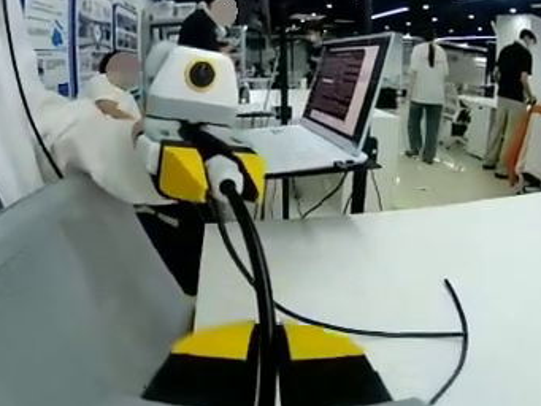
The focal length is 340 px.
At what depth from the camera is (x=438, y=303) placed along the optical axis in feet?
1.45

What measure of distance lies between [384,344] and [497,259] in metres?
0.33

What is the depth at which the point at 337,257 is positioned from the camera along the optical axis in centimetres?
57.9

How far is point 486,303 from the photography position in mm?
424

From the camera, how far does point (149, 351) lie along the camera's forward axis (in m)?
0.34

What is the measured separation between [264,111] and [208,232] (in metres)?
0.94

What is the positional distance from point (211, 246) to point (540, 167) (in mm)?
2644

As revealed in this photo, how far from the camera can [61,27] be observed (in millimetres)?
1862

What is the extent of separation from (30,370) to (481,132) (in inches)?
170.80

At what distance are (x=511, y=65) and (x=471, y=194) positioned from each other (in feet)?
4.65

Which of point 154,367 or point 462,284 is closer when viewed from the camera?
point 154,367

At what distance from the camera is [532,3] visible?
3592 mm

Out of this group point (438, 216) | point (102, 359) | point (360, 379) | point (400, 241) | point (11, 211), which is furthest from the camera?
point (438, 216)

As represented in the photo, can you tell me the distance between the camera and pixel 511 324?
0.37 metres

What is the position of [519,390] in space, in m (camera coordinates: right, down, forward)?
(0.291, 0.232, 0.267)

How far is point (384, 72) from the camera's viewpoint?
550 mm

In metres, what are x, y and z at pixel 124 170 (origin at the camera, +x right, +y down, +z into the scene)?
(-0.147, -0.031, 0.314)

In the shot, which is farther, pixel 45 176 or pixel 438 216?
pixel 438 216

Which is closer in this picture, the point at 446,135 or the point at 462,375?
the point at 462,375

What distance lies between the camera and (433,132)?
11.051 ft

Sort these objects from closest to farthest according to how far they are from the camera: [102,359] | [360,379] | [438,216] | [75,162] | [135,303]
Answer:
1. [360,379]
2. [102,359]
3. [75,162]
4. [135,303]
5. [438,216]

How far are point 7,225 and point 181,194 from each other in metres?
0.17

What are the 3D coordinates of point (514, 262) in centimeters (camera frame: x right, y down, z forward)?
(46.3, 12.4, 50.8)
